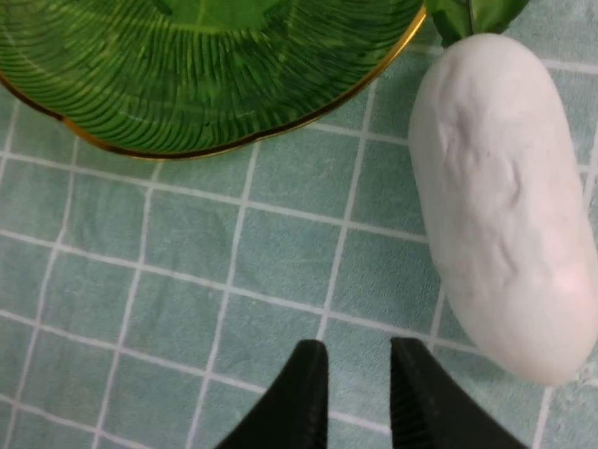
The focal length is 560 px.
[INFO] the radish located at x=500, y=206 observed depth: 0.18 metres.
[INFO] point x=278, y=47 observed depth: 0.27 metres.
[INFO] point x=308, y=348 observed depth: 0.11 metres.
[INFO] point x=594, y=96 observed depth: 0.23 metres.
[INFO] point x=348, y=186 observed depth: 0.25 metres.
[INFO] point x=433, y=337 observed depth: 0.23 metres.
